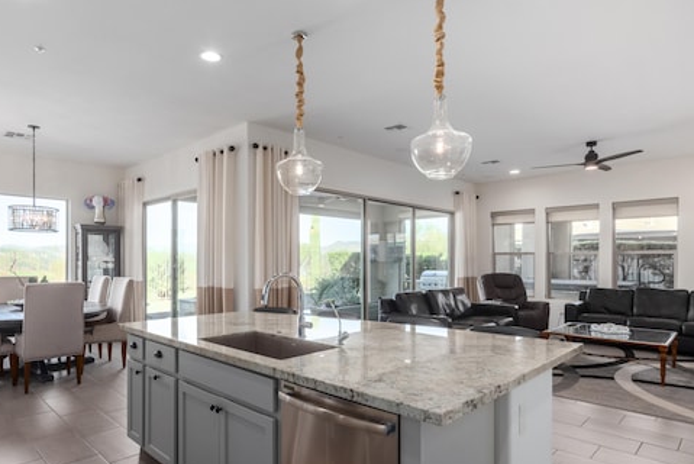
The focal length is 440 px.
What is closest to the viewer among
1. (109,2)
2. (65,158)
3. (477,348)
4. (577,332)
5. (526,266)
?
(477,348)

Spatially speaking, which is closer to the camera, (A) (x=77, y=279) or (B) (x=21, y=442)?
(B) (x=21, y=442)

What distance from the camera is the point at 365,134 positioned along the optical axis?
5594 millimetres

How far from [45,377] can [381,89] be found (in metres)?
4.47

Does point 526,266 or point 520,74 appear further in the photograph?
point 526,266

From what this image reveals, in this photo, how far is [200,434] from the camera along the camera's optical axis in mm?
2122

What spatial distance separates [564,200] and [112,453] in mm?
7892

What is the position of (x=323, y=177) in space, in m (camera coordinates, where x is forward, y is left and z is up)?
(5.89, 0.33, 0.71)

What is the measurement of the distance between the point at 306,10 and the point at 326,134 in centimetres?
272

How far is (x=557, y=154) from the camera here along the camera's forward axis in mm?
6871

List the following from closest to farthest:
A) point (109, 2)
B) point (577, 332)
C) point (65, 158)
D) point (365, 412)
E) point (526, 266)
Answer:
point (365, 412)
point (109, 2)
point (577, 332)
point (65, 158)
point (526, 266)

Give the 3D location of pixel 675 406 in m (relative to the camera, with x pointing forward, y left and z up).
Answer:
(4.05, -2.82, -1.52)

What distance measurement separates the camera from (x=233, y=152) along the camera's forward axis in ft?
16.8

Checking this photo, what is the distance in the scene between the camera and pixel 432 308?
6.20 meters

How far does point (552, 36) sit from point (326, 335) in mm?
2594

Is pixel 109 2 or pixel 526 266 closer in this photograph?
pixel 109 2

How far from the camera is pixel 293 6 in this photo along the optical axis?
2.78m

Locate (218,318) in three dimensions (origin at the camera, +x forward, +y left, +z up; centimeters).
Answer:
(316, 96, -64)

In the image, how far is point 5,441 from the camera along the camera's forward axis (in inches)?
110

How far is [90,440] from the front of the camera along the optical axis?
290 cm

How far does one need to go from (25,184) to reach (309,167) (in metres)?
5.27

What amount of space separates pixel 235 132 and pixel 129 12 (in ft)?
7.97

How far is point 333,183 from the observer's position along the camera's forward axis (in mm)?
6087
